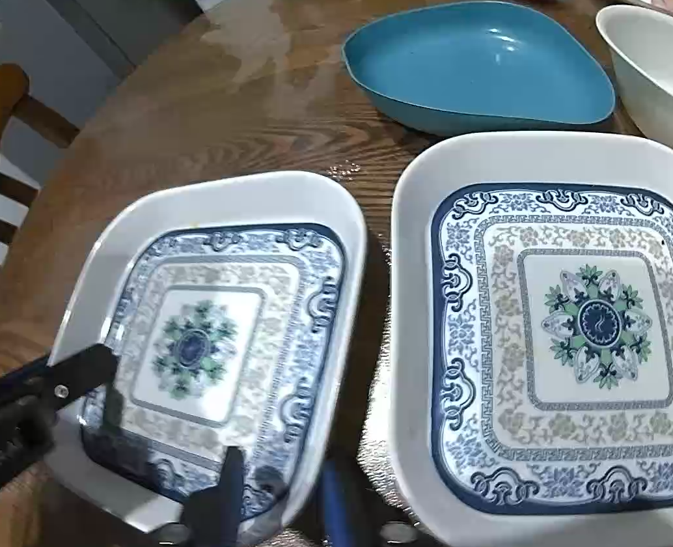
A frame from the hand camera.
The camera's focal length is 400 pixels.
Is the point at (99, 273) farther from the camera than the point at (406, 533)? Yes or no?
Yes.
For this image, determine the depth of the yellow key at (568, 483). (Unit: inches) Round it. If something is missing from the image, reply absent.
absent
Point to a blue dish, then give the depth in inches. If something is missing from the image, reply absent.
(478, 64), 8 inches
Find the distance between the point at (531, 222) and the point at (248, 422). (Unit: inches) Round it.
Roughly 5 inches.
